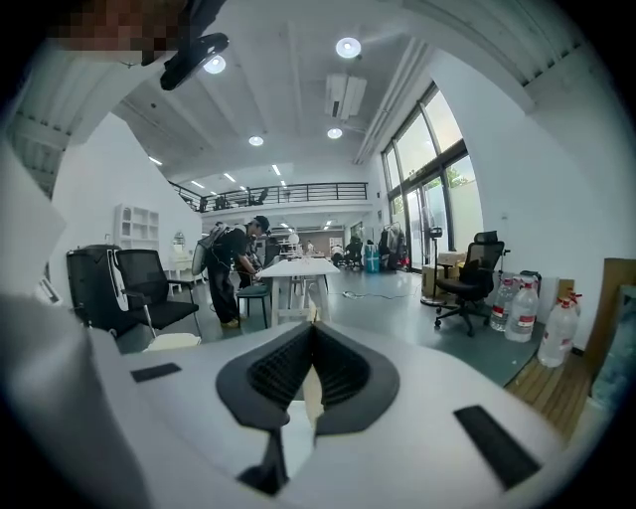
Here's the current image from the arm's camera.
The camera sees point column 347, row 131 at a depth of 4.61 m.
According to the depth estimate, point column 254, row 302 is 2.27 m from the camera.
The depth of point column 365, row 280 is 3.37 m.
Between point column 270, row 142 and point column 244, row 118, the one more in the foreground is point column 244, row 118.
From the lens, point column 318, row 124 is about 4.39 m away.
